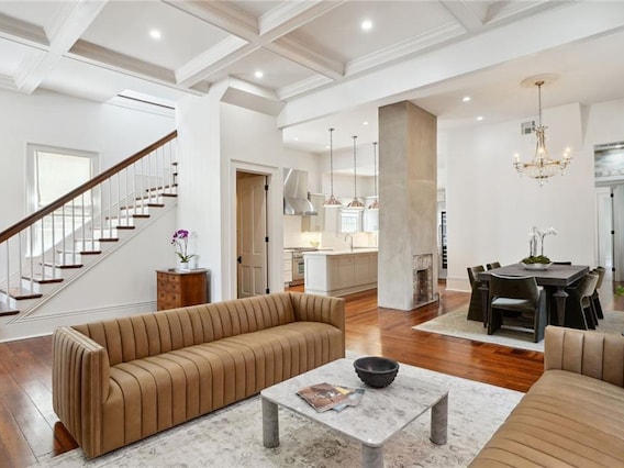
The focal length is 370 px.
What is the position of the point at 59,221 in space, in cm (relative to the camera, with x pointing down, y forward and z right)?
(-21, 601, -416)

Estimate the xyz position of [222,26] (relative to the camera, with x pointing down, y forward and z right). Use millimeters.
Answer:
(-2118, 3797, -919)

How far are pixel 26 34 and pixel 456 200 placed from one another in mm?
7677

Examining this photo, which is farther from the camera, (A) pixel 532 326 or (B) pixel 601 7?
(A) pixel 532 326

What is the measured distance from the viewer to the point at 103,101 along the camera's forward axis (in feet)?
21.3

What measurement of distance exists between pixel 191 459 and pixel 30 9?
450cm

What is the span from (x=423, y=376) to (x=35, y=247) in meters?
5.98

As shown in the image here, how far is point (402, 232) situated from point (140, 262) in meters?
4.24

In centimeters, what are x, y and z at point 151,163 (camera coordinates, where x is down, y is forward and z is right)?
(-130, 675, -295)

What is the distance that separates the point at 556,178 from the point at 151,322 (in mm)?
7299

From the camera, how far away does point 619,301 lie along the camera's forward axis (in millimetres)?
7007

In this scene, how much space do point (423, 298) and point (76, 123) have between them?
266 inches

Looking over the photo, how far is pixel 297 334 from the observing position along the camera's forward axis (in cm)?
324

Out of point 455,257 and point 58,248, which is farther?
point 455,257

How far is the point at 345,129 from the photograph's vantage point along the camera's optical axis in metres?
7.77

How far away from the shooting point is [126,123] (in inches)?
271

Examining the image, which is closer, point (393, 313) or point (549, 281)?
point (549, 281)

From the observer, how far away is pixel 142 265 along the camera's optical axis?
229 inches

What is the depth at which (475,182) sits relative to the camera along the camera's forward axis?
26.2 ft

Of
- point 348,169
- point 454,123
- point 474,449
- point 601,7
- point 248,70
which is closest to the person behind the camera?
point 474,449

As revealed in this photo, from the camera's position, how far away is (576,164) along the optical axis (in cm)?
686

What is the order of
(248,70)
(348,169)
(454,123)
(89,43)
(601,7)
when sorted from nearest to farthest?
(601,7), (89,43), (248,70), (454,123), (348,169)

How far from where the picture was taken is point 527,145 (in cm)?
731
